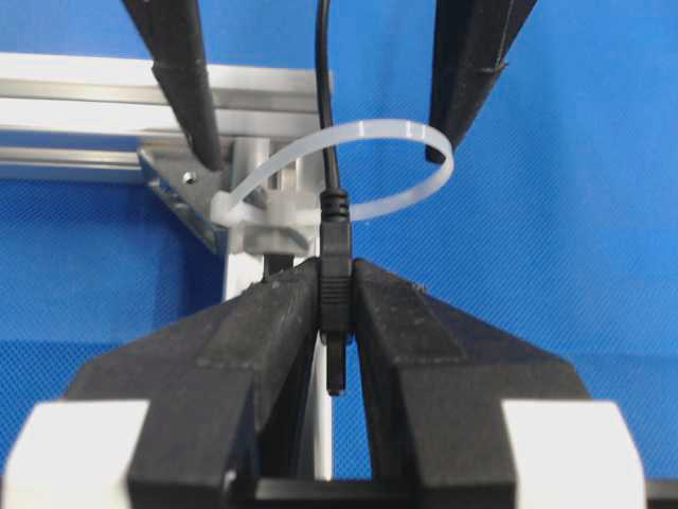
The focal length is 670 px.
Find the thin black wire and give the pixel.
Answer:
(326, 85)

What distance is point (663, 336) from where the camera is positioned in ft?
0.740

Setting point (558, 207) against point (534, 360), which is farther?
point (558, 207)

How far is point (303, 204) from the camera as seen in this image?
19.5 centimetres

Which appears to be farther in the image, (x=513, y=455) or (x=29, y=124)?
(x=29, y=124)

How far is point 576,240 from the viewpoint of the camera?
24.1 cm

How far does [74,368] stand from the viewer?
0.200 meters

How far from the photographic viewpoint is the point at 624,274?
0.236m

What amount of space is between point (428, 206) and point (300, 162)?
0.057 m

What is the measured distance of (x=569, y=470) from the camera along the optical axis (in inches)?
2.39

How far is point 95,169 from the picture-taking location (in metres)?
0.223

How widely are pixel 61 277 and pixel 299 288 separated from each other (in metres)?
0.121

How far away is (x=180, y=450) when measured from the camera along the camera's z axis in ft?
0.206

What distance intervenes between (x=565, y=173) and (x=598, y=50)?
0.072 m

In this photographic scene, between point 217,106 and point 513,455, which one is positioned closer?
point 513,455

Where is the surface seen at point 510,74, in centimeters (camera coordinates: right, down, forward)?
(7.5, -7.2, 27.7)

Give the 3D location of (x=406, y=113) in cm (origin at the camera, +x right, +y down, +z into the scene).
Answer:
(3.1, -5.3, 26.1)

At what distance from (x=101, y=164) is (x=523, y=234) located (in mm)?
147
